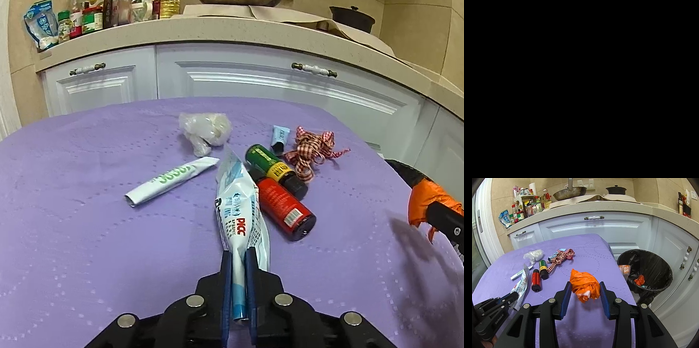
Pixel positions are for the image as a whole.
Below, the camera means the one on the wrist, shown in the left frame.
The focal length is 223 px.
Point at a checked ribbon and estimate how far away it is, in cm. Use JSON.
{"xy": [312, 152], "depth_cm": 22.5}
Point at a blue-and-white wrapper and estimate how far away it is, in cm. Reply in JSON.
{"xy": [239, 208], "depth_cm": 14.1}
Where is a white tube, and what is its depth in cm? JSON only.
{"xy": [170, 183], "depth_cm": 18.3}
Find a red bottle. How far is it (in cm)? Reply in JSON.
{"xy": [284, 205], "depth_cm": 16.1}
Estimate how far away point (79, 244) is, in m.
0.137
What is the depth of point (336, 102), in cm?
52.3
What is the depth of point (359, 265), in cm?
14.6
